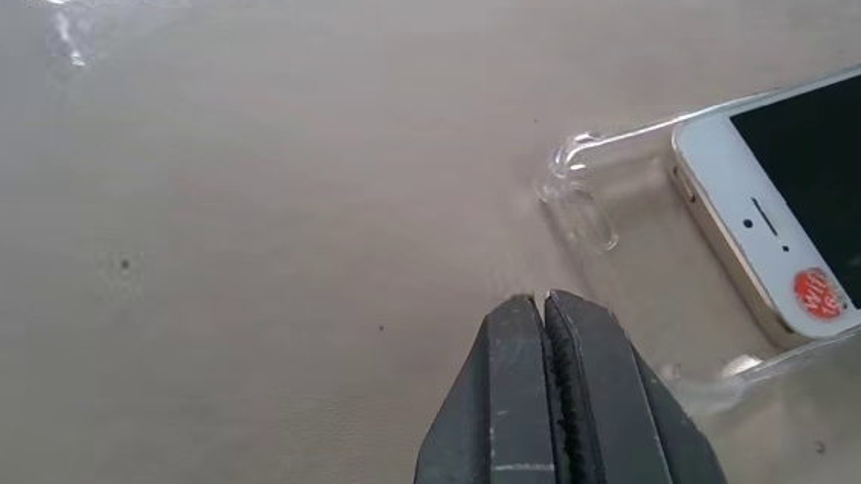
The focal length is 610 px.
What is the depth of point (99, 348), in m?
0.105
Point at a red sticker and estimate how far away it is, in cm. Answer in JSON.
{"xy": [815, 295], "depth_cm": 12.0}
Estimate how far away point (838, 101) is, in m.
0.142
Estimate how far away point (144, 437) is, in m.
0.100
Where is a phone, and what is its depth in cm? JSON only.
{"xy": [826, 188], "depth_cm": 13.1}
